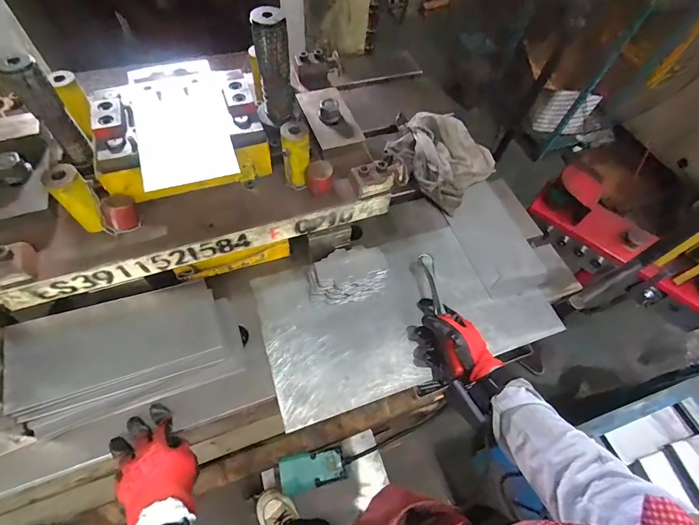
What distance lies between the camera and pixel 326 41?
0.970 metres

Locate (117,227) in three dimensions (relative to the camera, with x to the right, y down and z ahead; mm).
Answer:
(-323, -49, 509)

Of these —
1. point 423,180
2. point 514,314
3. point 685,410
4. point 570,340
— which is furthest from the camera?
point 570,340

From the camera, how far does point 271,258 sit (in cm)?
64.5

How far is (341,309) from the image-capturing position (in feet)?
2.092

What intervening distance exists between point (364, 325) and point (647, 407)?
0.853 meters

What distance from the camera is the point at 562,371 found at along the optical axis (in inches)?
62.80

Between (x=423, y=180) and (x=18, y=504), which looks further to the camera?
(x=423, y=180)

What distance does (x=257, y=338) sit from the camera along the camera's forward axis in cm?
59.9

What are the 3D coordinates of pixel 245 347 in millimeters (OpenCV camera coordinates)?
(-168, 137, 589)

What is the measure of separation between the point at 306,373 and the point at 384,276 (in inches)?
8.22

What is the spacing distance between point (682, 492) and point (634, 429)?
0.201 metres

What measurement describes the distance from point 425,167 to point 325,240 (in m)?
0.296

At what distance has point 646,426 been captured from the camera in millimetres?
1233

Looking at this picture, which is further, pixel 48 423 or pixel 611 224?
pixel 611 224

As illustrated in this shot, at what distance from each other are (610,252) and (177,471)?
1.210 metres

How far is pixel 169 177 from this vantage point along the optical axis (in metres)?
0.480

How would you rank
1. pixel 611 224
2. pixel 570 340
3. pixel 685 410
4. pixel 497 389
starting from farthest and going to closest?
pixel 570 340 → pixel 685 410 → pixel 611 224 → pixel 497 389

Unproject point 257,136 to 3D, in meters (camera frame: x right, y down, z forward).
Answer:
(-0.135, -0.185, 0.536)

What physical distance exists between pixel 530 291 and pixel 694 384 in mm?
761

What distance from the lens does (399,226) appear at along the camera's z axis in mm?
732

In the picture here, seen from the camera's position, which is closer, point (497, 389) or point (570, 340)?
point (497, 389)

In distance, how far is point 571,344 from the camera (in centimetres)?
149.0
